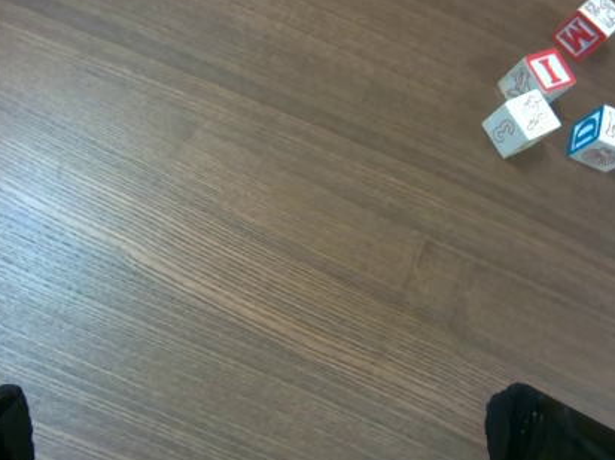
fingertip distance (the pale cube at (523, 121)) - 12 in
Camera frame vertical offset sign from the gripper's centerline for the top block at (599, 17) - Up
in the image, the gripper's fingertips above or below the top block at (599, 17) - Below
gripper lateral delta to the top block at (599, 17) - 10 in to the right
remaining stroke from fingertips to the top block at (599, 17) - 12 in
